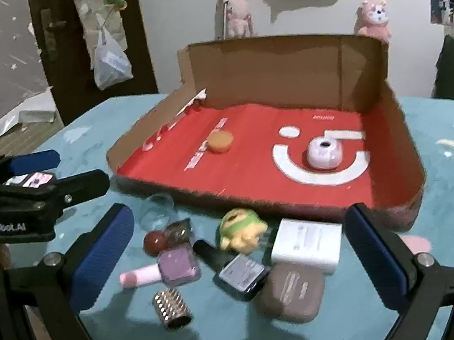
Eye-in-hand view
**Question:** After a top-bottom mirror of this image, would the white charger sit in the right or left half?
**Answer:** right

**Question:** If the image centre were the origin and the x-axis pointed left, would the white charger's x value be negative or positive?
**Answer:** negative

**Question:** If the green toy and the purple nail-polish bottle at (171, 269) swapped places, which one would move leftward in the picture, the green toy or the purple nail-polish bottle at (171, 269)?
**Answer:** the green toy

